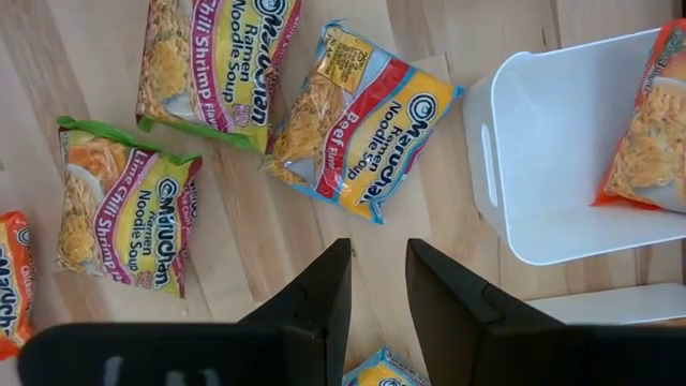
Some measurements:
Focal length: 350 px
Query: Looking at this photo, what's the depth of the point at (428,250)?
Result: 9.4 centimeters
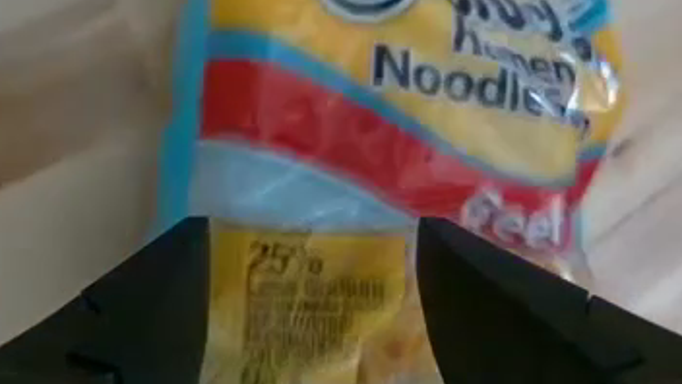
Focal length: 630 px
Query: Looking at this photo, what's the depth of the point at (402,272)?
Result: 12.7 centimeters
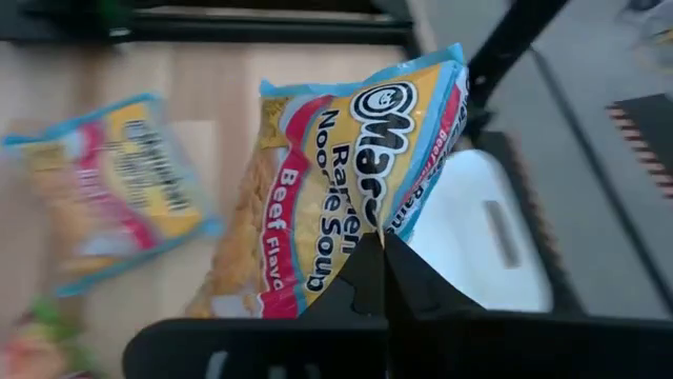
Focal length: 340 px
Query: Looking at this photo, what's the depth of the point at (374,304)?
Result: 6.3 centimeters
